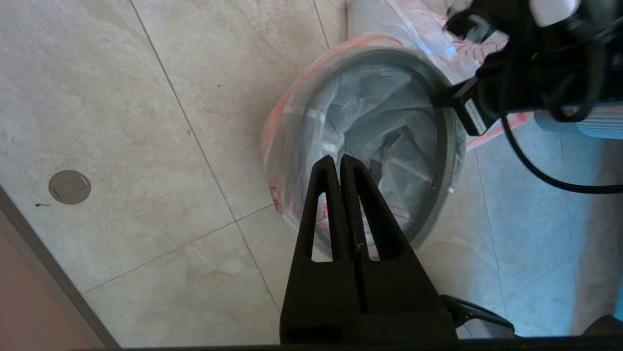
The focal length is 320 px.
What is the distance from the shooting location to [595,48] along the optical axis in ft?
0.78

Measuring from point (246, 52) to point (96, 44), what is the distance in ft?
0.81

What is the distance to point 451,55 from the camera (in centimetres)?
58.5

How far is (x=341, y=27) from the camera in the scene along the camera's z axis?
63.0 cm

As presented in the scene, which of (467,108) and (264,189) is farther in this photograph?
(264,189)

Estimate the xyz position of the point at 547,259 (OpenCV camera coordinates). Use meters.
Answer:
(0.759, 0.261, 1.019)

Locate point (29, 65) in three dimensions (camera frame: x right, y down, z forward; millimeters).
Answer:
(-453, -181, 506)

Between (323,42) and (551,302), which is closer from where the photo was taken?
(323,42)

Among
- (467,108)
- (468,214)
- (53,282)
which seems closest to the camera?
(467,108)

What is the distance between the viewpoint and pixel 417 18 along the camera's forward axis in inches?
22.10

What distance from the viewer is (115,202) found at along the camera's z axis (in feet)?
1.88

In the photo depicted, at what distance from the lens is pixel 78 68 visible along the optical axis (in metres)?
0.53

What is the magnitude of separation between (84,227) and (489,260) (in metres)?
1.02

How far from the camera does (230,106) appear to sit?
1.988 feet

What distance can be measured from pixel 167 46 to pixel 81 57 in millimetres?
137

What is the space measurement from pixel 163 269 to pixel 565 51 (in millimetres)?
674

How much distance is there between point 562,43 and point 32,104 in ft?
2.31

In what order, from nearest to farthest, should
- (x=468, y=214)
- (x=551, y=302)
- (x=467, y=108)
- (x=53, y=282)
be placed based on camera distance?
(x=467, y=108) → (x=53, y=282) → (x=468, y=214) → (x=551, y=302)

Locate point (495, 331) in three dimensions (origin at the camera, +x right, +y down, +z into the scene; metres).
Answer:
(0.369, 0.307, 0.635)

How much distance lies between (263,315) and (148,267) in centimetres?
26.3

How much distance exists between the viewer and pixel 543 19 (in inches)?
9.49

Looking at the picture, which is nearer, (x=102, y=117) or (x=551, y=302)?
(x=102, y=117)

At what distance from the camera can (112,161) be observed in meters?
0.56
